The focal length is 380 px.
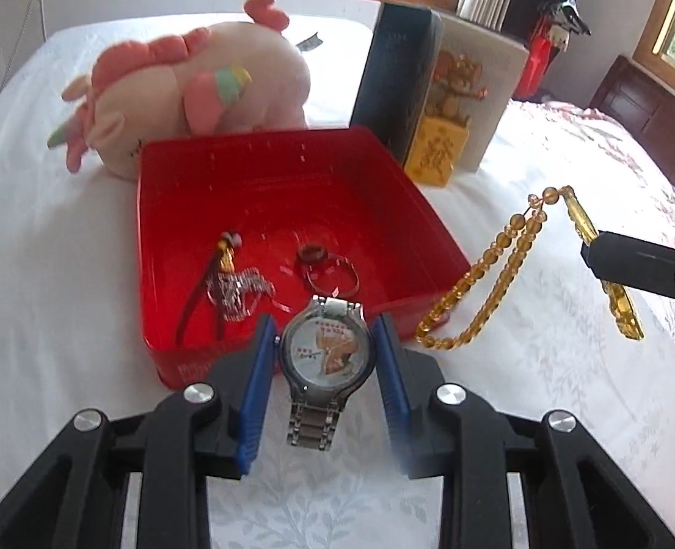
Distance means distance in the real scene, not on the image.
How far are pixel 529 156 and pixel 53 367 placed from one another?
0.77 m

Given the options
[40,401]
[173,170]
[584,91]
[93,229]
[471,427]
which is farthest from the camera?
[584,91]

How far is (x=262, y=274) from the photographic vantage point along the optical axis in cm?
33.4

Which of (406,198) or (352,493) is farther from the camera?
(406,198)

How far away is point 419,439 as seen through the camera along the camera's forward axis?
0.242ft

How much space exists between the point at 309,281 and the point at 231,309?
2.91 inches

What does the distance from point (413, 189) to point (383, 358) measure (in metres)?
0.28

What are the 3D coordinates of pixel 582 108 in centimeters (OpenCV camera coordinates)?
(183.2, -116.0, 213.7)

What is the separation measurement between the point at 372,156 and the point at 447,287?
17.2 cm

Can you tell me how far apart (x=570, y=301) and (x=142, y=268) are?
446 millimetres

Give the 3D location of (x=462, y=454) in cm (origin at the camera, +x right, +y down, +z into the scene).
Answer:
(2.5, 3.6, 6.5)

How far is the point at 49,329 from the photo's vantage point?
249 millimetres

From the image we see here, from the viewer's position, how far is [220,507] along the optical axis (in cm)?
20.8

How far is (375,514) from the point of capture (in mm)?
224

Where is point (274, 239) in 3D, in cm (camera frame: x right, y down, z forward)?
(-6.2, -3.4, 36.5)

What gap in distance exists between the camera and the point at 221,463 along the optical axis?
0.07 meters

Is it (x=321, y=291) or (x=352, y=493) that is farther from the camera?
(x=321, y=291)

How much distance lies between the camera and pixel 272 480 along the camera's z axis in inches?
9.00

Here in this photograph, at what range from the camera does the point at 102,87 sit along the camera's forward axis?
11.05 inches

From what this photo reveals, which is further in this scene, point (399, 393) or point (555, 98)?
point (555, 98)

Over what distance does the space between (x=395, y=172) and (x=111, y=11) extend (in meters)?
1.65

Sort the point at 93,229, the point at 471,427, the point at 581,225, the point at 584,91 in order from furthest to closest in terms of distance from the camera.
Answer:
1. the point at 584,91
2. the point at 93,229
3. the point at 581,225
4. the point at 471,427

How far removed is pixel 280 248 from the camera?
359mm
